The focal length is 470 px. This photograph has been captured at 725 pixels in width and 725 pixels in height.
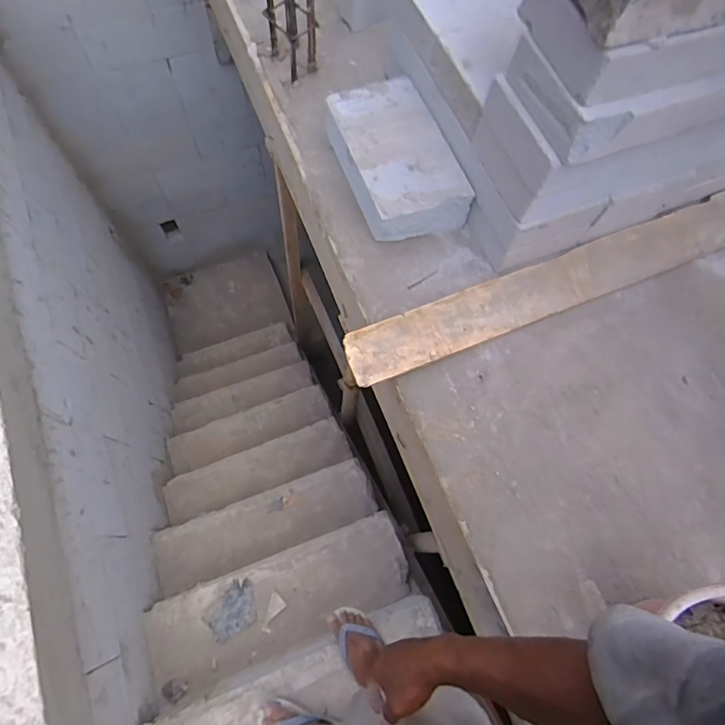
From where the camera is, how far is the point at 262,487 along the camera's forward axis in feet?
6.575

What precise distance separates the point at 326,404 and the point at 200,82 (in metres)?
1.751

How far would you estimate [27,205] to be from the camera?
160.3cm

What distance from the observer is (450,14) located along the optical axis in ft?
3.365

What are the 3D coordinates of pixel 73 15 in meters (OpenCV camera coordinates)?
(-1.172, -1.409, 1.936)

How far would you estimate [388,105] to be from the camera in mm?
1064

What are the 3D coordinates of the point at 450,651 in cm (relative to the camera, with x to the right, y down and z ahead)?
(9.0, 29.7, 48.0)

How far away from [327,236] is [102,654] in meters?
1.090

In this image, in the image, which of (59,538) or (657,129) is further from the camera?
(59,538)

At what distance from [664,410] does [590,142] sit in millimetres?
542

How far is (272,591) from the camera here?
4.645ft

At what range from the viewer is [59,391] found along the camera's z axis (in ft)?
4.392

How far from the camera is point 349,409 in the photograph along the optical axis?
2.314m

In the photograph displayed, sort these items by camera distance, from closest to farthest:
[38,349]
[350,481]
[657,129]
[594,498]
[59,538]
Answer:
1. [657,129]
2. [594,498]
3. [59,538]
4. [38,349]
5. [350,481]

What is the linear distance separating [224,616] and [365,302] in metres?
1.042

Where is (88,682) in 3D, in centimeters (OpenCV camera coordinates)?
(-57.9, 67.6, 98.1)

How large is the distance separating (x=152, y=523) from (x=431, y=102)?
1.624m

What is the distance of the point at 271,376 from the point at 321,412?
45.3cm

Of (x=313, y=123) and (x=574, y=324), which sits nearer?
(x=574, y=324)

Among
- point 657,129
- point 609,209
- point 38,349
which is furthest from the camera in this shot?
point 38,349

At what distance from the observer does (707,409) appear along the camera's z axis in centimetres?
93.0

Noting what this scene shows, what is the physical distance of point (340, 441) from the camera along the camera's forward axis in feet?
6.902

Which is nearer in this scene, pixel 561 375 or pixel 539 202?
pixel 539 202
